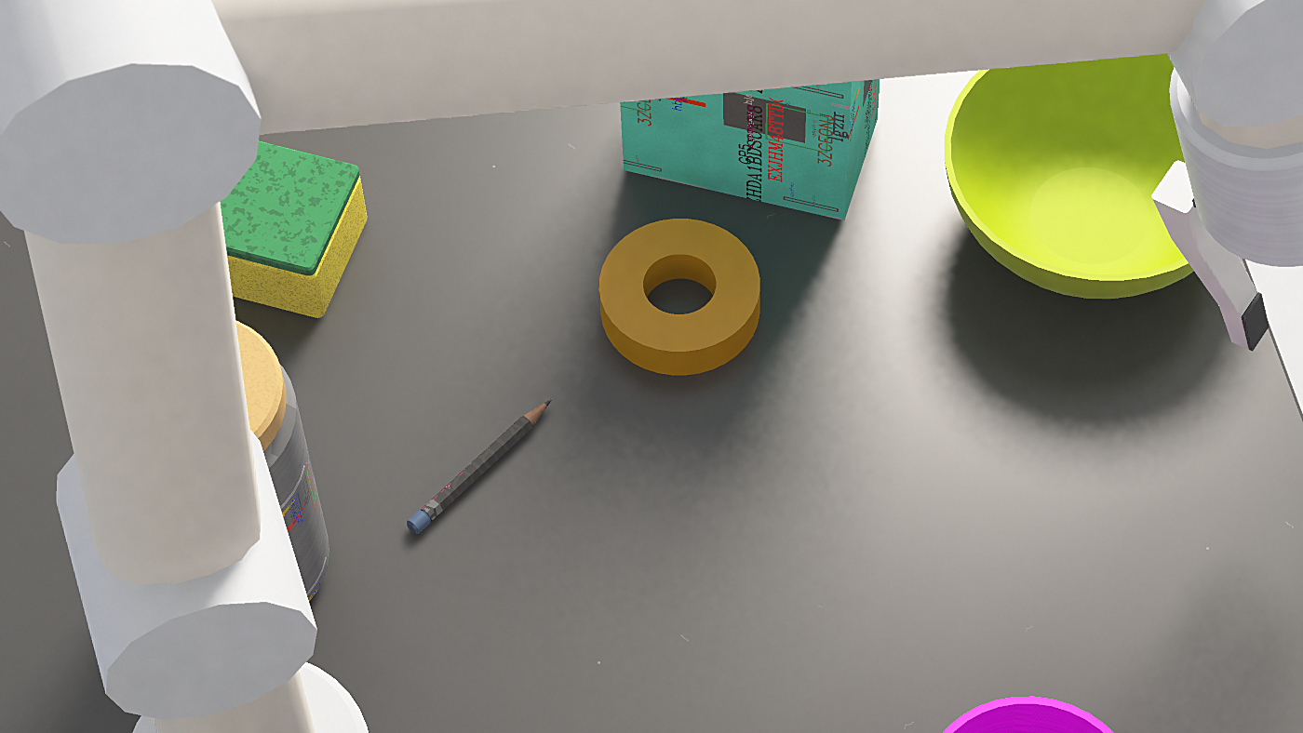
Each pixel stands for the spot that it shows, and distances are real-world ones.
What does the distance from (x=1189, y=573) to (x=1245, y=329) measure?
0.369ft

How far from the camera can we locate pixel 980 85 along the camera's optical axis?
134.7 cm

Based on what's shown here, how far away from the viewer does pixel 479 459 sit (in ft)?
4.248

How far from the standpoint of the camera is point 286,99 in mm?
828

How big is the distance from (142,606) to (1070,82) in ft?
1.798

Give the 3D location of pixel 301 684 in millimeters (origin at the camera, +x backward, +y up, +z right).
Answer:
(-1151, -120, -133)

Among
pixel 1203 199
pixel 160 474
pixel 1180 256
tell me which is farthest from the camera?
pixel 1180 256

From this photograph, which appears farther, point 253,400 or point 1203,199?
point 253,400

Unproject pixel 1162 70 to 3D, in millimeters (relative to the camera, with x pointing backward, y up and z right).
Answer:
(-1358, 133, 229)

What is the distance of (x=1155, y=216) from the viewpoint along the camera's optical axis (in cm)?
135.8

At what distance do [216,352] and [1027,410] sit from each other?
1.592 ft

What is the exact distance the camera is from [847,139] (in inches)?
51.76

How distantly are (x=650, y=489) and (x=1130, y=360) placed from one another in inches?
8.59

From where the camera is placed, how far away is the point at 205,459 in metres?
0.961

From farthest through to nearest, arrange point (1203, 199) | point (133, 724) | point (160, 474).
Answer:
point (133, 724), point (1203, 199), point (160, 474)

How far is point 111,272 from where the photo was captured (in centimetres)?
86.5

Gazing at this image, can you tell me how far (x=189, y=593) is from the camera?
3.318 ft

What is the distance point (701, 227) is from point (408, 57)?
0.515m

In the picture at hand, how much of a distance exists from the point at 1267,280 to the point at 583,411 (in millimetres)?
1104

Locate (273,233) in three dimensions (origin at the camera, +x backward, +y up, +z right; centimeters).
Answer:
(-132.1, 5.8, -16.5)

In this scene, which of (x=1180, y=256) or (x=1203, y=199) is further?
(x=1180, y=256)

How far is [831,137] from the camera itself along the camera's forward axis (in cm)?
131.7
